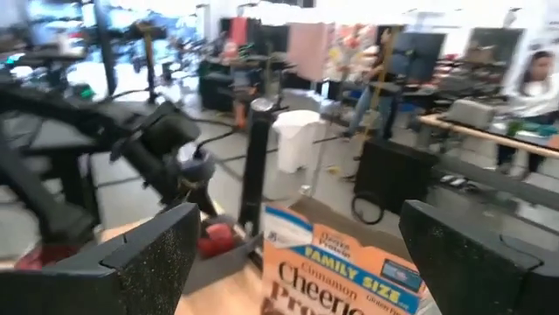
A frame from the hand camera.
Please find the distance between the box at column 341, row 271 and the gripper's fingertips. A rough figure will do.

Straight-line range from the fingertips to the box at column 341, row 271: 0.27 m.

